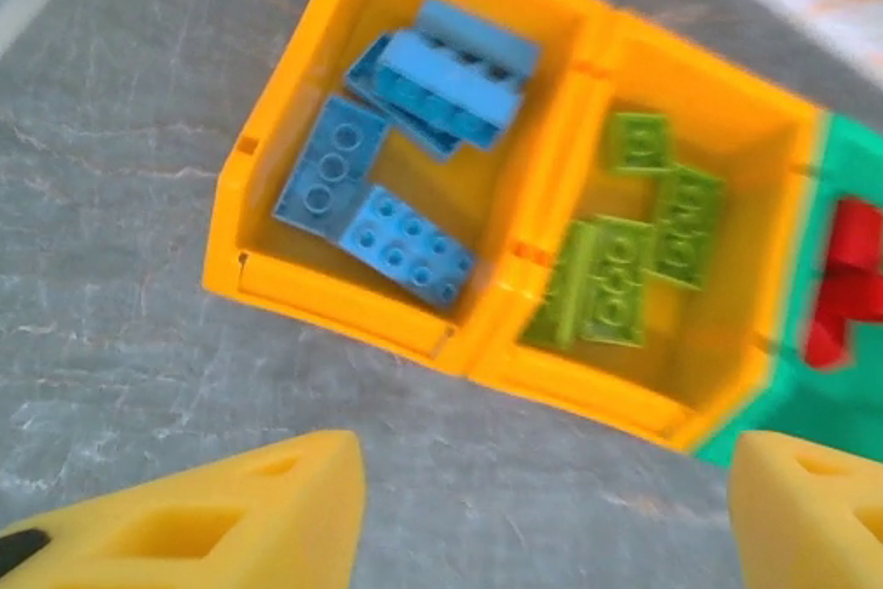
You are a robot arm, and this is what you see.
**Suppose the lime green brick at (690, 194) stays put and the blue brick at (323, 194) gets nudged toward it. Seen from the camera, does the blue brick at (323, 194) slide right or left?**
right

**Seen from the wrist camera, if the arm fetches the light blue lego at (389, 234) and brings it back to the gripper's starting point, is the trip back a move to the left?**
no

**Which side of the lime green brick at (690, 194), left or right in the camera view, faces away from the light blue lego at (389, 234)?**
right

